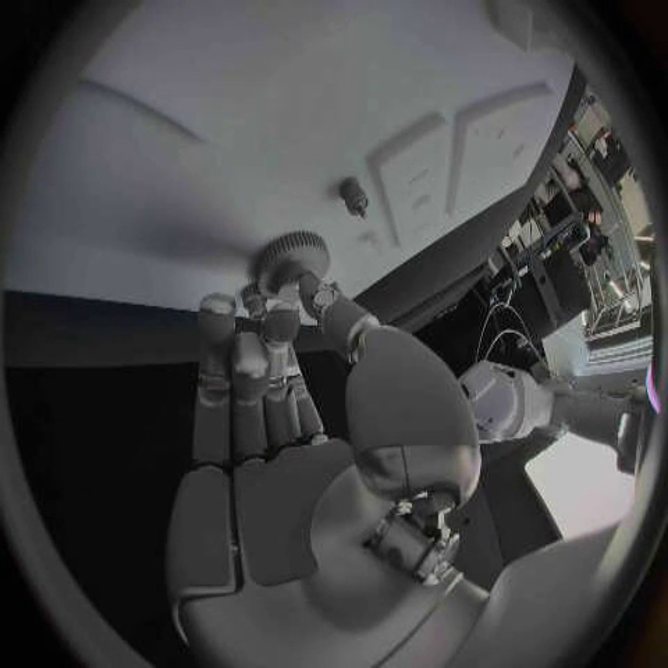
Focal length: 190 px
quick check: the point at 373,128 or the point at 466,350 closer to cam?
point at 373,128
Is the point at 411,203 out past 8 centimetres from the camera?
Yes.
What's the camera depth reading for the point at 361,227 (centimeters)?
14.4
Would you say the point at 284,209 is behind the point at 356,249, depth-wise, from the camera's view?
No.
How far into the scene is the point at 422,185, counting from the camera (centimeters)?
11.4
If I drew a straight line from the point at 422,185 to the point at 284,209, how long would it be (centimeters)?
10.1
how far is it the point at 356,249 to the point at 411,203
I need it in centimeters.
6.0
